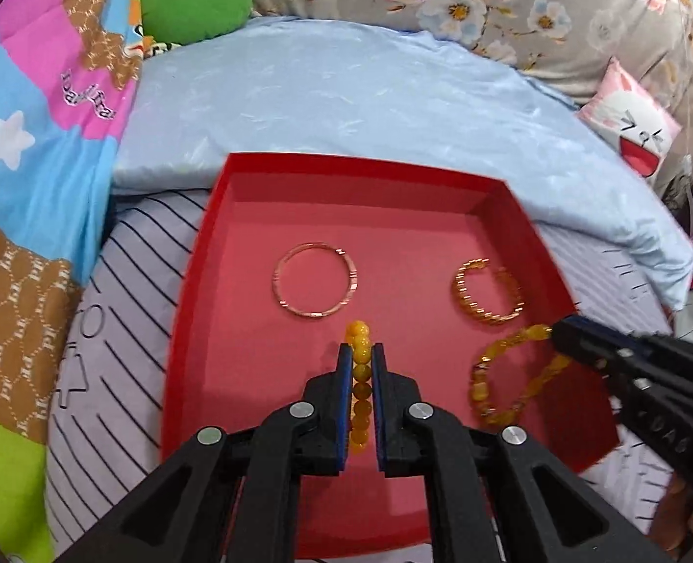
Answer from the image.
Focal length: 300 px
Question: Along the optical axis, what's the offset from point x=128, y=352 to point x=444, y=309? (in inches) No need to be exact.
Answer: 2

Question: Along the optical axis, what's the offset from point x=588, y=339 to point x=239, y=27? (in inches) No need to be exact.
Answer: 17

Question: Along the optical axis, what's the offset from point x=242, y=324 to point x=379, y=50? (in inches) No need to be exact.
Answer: 14

